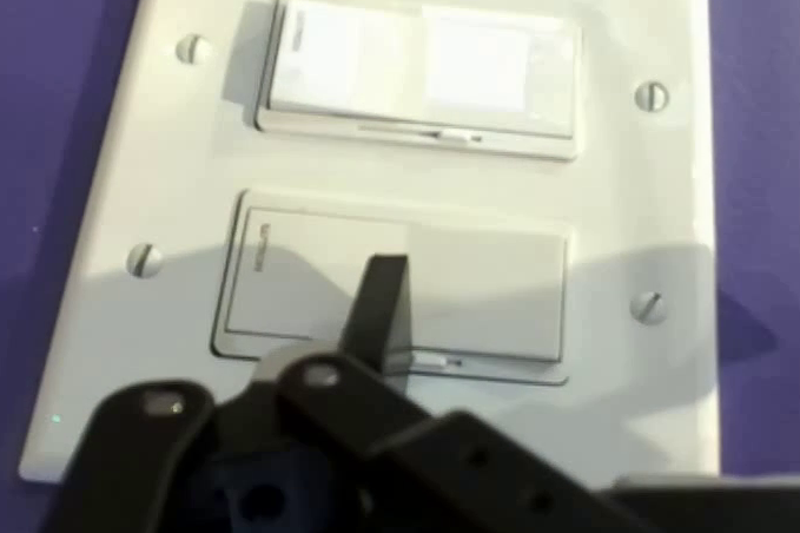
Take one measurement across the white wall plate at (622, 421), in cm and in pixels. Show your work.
Actual span ≈ 12.4 cm
Edge pixels: (93, 186), (712, 192)
Span in pixels = √((712 − 93)² + (192 − 186)²) = 619 px
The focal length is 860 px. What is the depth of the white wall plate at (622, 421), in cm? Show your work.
Distance from the camera = focal length × actual span / span in pixels = 860 × 12.4 / 619 = 17.2 cm
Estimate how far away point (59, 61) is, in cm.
18.1
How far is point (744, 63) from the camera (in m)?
0.197
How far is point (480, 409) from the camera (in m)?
0.158
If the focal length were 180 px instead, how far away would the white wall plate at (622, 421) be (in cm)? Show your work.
Distance from the camera = focal length × actual span / span in pixels = 180 × 12.4 / 619 = 3.6 cm
